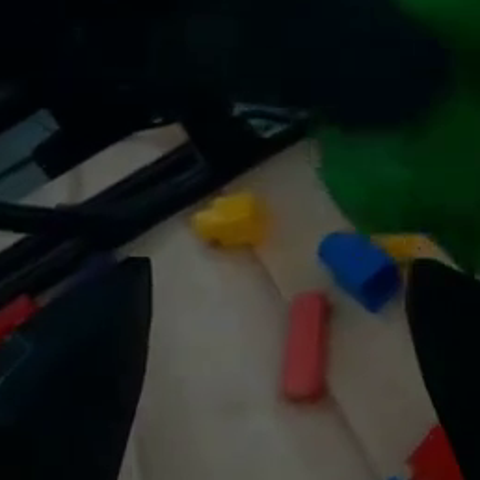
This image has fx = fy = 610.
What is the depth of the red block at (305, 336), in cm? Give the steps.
True size ≈ 7.5 cm
Opposite edges: (302, 401), (308, 293)
Size in pixels = √((308 - 302)² + (401 - 293)²) = 108 px
Distance from the camera = focal length · true size / size in pixels = 610 · 7.5 / 108 = 42.4 cm
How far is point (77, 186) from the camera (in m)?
0.694
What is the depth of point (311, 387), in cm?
37.8
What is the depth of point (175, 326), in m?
0.481
